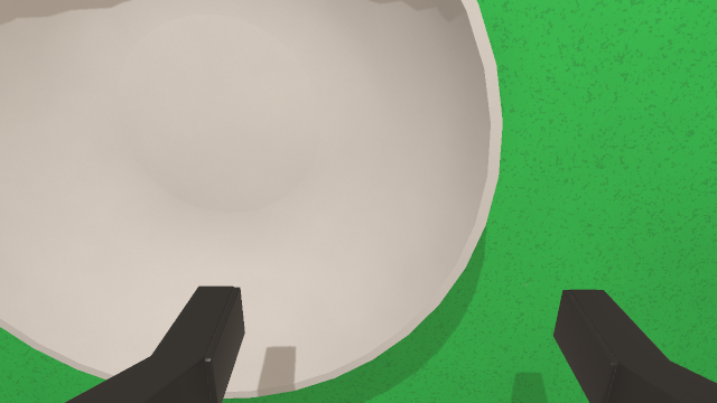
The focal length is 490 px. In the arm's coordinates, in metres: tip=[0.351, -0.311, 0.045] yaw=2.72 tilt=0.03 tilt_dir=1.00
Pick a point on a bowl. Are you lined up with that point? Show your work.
Bowl: at (241, 174)
Where the gripper would land: (388, 207)
Gap right in the picture: about -0.053 m
Gap up in the picture: about 0.007 m
Picture right, in the arm's axes = (cos(yaw), sin(yaw)) = (cos(2.72), sin(2.72)) = (-0.912, 0.409)
Picture up, in the arm's axes = (-sin(yaw), cos(yaw)) = (-0.409, -0.912)
Move = gap right * picture right + gap up * picture up = -0.053 * (-0.912, 0.409) + 0.007 * (-0.409, -0.912) = (0.045, -0.028) m
Target = tip + move = (0.351, -0.311) + (0.045, -0.028) = (0.396, -0.339) m
Length of the move = sqrt(0.045^2 + (-0.028)^2) = 0.053 m
Lined up (within 0.02 m)? 0.053 >= 0.02, so no
